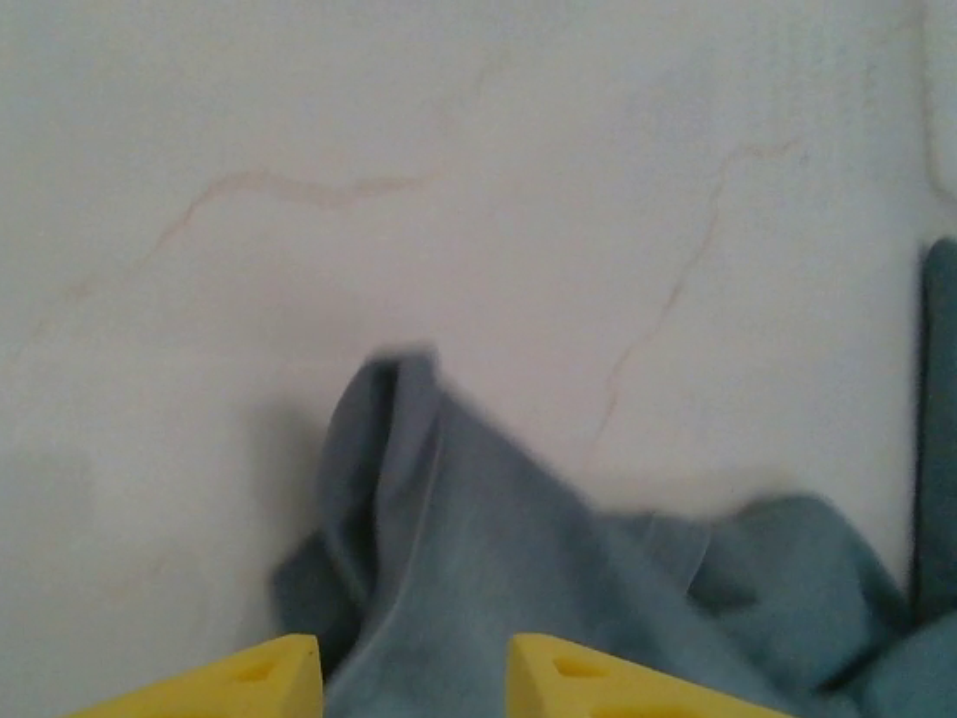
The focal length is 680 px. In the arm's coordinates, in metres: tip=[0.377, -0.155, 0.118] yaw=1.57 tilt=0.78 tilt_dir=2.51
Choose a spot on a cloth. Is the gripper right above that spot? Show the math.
Cloth: pixel (449, 547)
Spot straight below the gripper: (224, 601)
Offset right in the image ~ 0.045 m
Offset up in the image ~ 0.013 m
Image right, in the arm's axes = (cos(yaw), sin(yaw)) = (cos(1.57), sin(1.57)) = (0.001, 1.000)
Image up, in the arm's axes = (-sin(yaw), cos(yaw)) = (-1.000, 0.001)
Move = offset right * image right + offset up * image up = 0.045 * (0.001, 1.000) + 0.013 * (-1.000, 0.001) = (-0.013, 0.045) m
Goal = tip + move = (0.377, -0.155) + (-0.013, 0.045) = (0.364, -0.110) m
Distance to move = sqrt((-0.013)**2 + 0.045**2) = 0.047 m
Lined up (within 0.02 m)? 0.047 >= 0.02, so no
